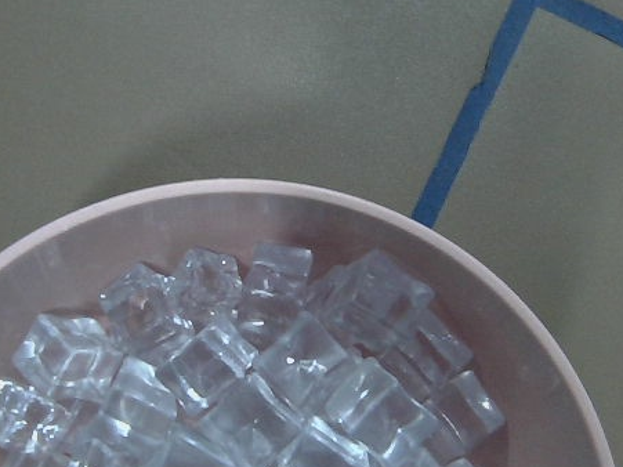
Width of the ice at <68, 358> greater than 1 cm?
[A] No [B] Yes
B
